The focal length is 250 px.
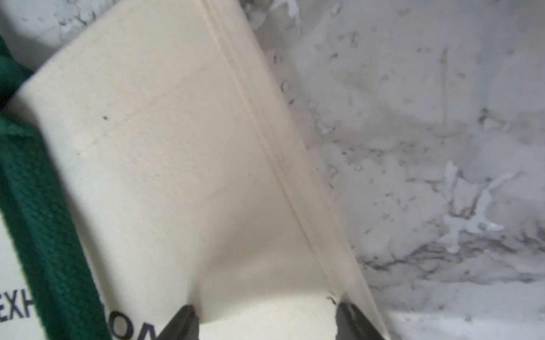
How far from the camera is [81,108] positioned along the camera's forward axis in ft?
0.271

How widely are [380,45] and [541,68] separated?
45 millimetres

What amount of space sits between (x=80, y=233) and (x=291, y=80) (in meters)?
0.095

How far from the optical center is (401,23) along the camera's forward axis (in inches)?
3.00

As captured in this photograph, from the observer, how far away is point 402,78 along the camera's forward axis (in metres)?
0.080

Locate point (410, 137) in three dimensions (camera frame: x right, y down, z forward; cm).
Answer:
(4.5, -0.9, 8.4)

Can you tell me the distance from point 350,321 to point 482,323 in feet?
0.187

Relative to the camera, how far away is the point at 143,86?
0.080 meters

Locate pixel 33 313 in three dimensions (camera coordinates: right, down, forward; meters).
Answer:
(-0.107, 0.060, 0.103)

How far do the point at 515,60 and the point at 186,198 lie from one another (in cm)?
10.7

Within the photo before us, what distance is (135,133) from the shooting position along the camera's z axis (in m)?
0.083

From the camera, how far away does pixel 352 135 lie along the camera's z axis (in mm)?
86

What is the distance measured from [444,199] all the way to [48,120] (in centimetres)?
13.9

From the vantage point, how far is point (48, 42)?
8.9 cm

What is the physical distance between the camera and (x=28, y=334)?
106 millimetres

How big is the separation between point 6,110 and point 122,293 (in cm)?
7.5

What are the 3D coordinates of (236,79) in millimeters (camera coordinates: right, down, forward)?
(-11, -26, 78)

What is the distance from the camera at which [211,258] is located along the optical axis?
0.289 ft

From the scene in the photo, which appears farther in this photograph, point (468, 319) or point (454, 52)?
point (468, 319)
